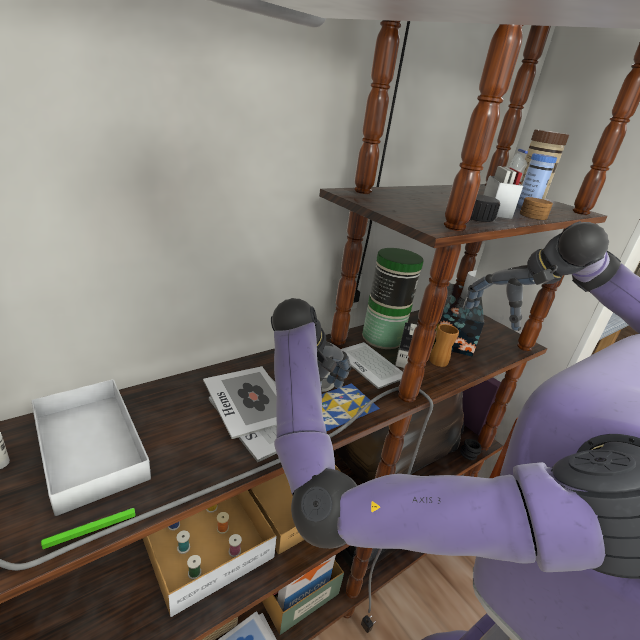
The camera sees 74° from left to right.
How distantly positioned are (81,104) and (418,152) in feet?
2.67

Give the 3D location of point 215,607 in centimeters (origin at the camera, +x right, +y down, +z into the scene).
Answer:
(-22.7, 62.4, 91.9)

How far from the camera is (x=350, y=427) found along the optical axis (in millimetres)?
875

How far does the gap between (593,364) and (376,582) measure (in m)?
1.16

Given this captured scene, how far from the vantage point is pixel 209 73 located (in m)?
0.77

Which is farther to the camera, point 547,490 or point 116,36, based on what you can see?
point 116,36

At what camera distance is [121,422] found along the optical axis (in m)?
0.81

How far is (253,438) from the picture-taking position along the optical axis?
80.5 cm

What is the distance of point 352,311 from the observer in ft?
4.28

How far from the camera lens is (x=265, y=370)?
101.0 cm

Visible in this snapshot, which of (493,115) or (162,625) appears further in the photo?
(162,625)

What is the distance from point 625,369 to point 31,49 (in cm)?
96.4

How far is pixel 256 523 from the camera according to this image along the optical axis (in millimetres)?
1076

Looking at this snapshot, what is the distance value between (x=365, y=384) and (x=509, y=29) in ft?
2.36

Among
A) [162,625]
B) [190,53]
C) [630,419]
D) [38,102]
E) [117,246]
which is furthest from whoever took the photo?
[162,625]

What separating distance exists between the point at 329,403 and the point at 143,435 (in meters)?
0.38

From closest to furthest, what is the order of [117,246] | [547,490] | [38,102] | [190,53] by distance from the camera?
[547,490]
[38,102]
[190,53]
[117,246]

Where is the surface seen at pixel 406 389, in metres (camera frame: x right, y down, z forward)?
(0.193, 0.155, 0.948)

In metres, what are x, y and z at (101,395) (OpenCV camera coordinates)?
(-0.437, 0.151, 0.848)

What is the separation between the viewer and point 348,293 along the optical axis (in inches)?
42.06

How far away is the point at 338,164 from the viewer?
1.02 metres

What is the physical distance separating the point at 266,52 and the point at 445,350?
0.78 m

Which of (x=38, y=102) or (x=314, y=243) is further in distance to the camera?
(x=314, y=243)
